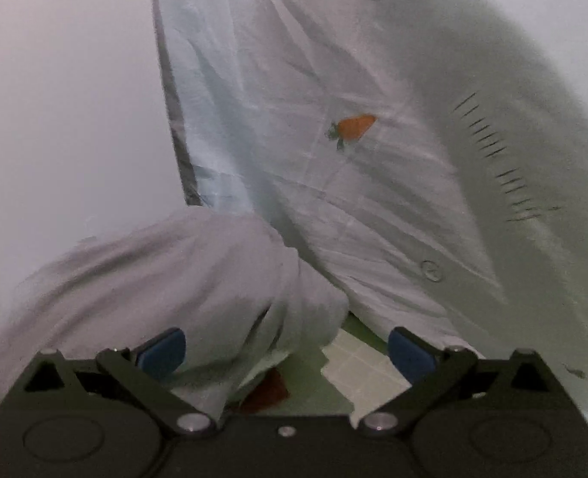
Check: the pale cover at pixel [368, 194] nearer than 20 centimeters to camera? No
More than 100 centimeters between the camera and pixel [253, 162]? No
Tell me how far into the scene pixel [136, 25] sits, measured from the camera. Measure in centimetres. ~37.5 centimeters
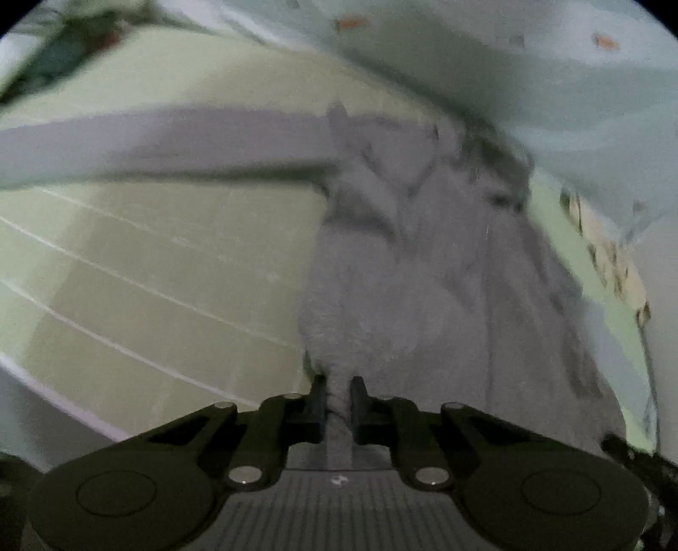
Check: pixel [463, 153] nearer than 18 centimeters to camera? No
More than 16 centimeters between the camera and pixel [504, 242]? Yes
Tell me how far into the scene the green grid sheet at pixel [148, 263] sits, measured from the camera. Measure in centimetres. ~19.8 centimeters
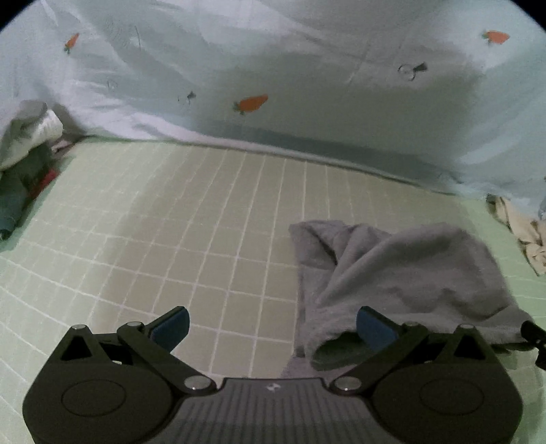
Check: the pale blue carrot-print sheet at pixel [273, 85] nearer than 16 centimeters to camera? No
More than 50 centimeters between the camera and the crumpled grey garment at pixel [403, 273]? No
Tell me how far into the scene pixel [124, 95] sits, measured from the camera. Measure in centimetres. ~40.3 centimeters
